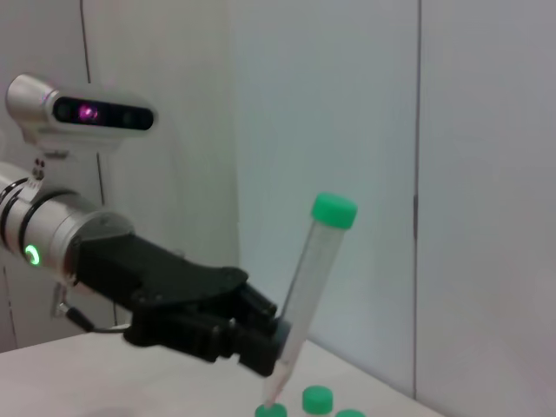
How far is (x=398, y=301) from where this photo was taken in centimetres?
62.3

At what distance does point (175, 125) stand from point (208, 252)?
334 millimetres

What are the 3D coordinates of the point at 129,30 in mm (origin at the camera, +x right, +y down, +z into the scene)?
(-438, -511, 1511)

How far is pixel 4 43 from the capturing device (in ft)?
5.873

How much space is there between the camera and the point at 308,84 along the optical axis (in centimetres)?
71.0

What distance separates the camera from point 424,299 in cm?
58.6

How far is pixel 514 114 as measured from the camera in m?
0.460

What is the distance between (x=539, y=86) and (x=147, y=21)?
1179mm

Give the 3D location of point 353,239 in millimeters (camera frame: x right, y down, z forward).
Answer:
(89, 38, 678)

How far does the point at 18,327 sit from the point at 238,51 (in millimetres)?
1661

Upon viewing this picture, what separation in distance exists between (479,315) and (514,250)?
8.2 centimetres

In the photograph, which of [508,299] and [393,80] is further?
[393,80]

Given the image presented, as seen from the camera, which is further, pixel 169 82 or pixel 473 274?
pixel 169 82

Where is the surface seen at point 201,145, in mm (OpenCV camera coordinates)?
(-191, -149, 1212)

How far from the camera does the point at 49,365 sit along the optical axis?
0.732m

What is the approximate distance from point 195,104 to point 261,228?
0.451 metres

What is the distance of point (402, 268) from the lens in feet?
1.993

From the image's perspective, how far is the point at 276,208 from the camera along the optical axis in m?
0.835

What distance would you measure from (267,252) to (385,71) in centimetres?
39.8

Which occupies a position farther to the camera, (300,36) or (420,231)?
(300,36)

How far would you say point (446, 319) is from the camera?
0.563 metres

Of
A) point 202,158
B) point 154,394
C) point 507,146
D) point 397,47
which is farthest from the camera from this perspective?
point 202,158

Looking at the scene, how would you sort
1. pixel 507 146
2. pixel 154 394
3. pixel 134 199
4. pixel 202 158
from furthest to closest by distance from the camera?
1. pixel 134 199
2. pixel 202 158
3. pixel 154 394
4. pixel 507 146
